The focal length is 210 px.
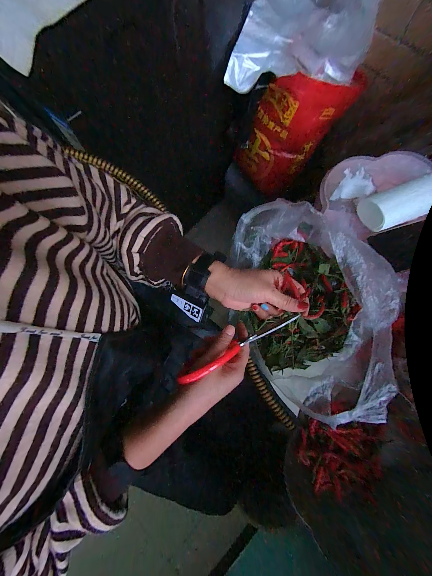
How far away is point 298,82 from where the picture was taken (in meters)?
0.523

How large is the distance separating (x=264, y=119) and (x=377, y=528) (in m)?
0.862

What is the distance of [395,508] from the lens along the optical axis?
273 mm

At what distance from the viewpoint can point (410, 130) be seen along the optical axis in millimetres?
539

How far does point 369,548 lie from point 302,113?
840 millimetres

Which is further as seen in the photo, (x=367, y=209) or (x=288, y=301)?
(x=367, y=209)

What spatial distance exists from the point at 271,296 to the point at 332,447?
26.1 cm

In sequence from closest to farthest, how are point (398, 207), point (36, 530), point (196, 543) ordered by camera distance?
point (36, 530), point (196, 543), point (398, 207)

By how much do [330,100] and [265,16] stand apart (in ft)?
0.815

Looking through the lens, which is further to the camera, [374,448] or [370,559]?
[374,448]

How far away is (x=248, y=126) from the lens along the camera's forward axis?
2.104ft

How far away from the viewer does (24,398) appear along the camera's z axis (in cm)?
16.3

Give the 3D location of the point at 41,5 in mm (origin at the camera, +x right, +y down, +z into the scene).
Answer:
(-222, -359, 271)

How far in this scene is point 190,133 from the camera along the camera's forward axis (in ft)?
2.216

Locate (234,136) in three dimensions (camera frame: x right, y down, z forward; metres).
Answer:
(0.059, -0.476, 0.671)

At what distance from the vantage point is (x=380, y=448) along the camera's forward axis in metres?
0.324

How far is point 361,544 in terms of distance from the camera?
0.255 meters

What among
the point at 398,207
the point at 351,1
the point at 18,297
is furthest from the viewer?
the point at 351,1

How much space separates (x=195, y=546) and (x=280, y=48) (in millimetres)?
991

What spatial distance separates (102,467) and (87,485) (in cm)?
2.0

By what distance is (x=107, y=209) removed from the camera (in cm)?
28.4

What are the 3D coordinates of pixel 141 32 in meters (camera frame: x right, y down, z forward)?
(-0.121, -0.419, 0.350)

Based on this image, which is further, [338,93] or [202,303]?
[338,93]
